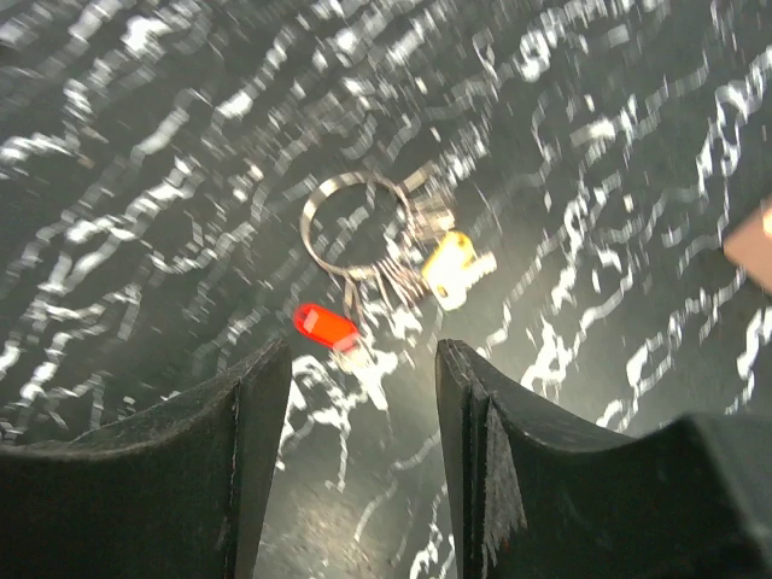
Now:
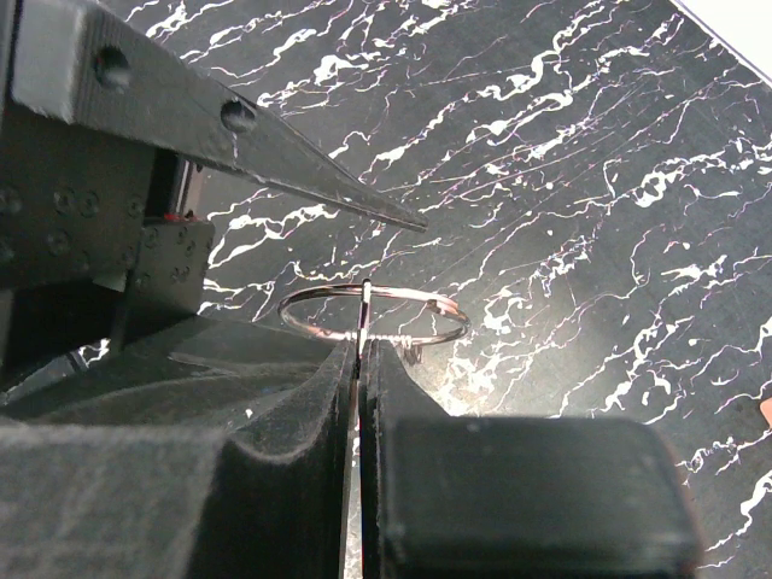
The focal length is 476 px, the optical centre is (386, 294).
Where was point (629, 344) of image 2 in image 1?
[560, 228]
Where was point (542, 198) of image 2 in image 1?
[417, 105]
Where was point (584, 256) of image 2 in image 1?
[482, 149]
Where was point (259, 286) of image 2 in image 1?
[119, 295]
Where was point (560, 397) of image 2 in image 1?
[499, 310]
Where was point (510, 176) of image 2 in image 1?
[374, 87]
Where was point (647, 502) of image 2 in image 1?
on the gripper
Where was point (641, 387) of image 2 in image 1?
[587, 270]
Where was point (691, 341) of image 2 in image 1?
[627, 201]
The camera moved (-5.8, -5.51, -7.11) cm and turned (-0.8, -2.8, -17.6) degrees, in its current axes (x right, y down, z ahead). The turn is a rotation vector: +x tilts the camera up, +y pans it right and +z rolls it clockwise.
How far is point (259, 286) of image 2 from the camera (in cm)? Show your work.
Match in image 1: (119, 295)
Lens distortion: small
Without the rotation = (119, 295) rotated by (0.8, 2.8, 17.6) degrees = (161, 213)
Parallax in x = 161 - 259 = -98 px
Pixels from centre = 161 - 386 = -225 px
Depth = (focal length * move right - pixels from centre * move ahead) / parallax = (476 * (-5.8) - (-225) * (-7.11)) / (-98) = (-2760.8 - 1599.75) / (-98) = -4360.55 / (-98) = 44.5 cm
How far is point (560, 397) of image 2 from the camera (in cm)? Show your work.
Match in image 1: (499, 310)
Lens distortion: small
Without the rotation = (499, 310) rotated by (0.8, 2.8, 17.6) degrees = (514, 341)
Parallax in y = 341 - 397 = -56 px
Pixels from centre = 341 - 294 = 47 px
Depth = (focal length * move down - pixels from centre * move ahead) / parallax = (476 * (-5.51) - 47 * (-7.11)) / (-56) = (-2622.76 - (-334.17)) / (-56) = -2288.59 / (-56) = 40.9 cm
